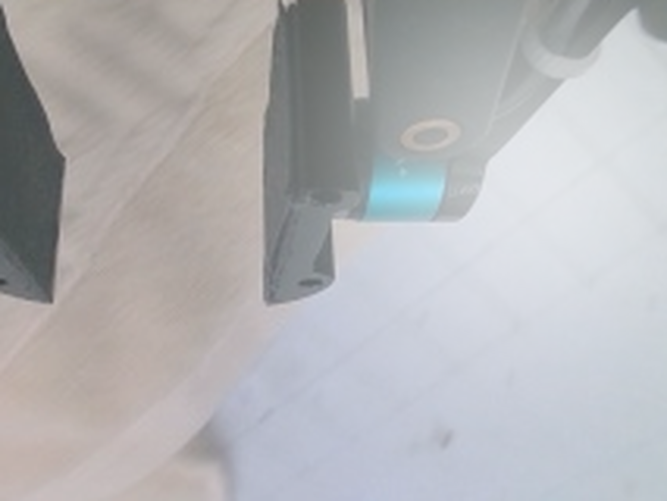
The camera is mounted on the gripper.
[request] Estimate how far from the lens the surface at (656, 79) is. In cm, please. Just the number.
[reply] 15.3
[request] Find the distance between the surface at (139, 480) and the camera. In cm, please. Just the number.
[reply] 20.6
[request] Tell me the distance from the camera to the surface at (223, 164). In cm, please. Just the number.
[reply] 15.9
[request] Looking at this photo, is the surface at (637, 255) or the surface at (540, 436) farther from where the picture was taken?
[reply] surface at (540, 436)
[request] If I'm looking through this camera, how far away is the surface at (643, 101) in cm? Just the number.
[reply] 15.5
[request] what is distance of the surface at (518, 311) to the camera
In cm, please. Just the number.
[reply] 18.1
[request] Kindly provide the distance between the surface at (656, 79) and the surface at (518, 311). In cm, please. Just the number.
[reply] 6.1
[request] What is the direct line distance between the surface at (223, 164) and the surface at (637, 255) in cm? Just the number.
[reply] 10.0
